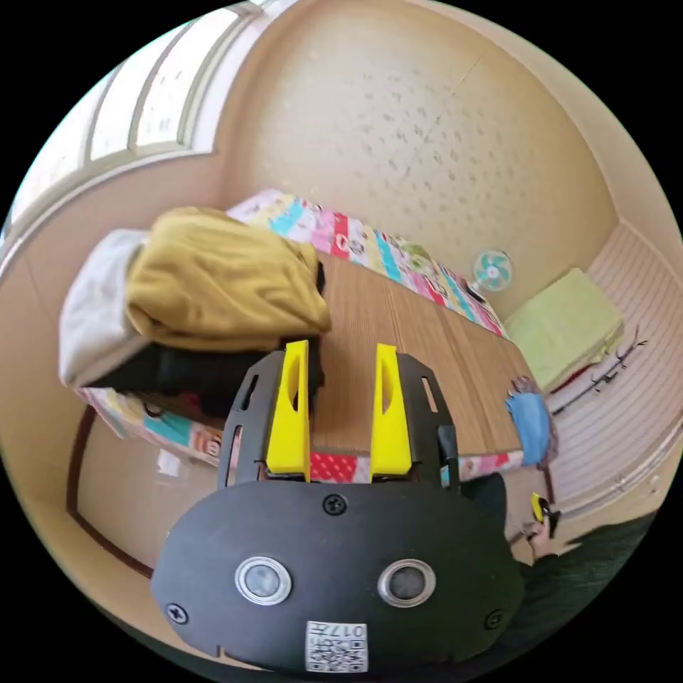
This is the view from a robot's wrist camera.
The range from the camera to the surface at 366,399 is 47cm.
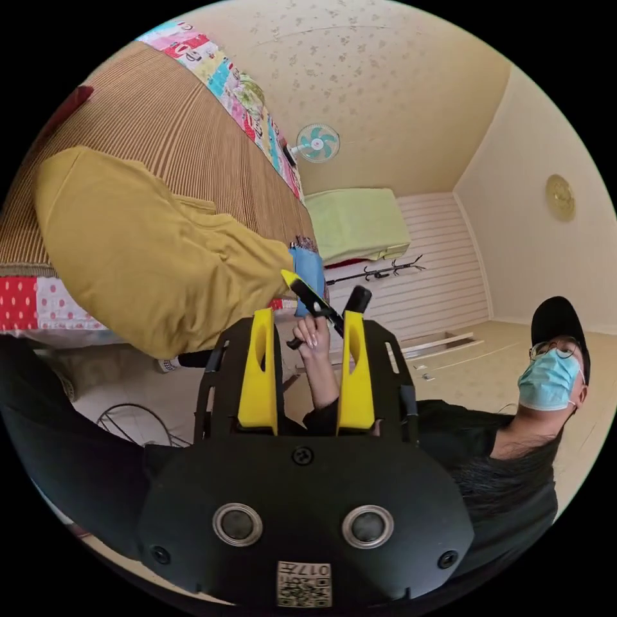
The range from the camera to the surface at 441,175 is 171cm.
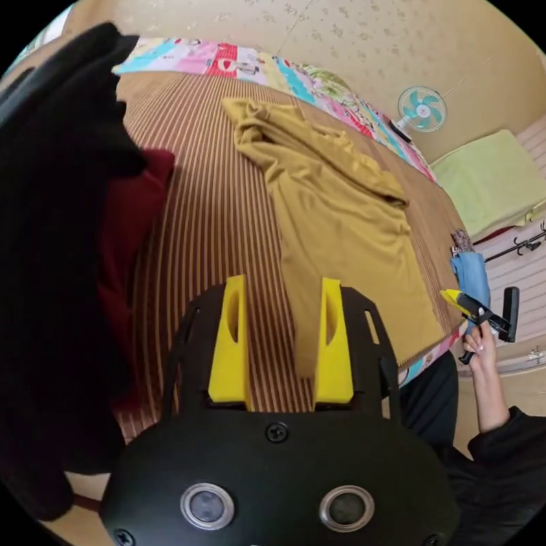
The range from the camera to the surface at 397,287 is 32cm.
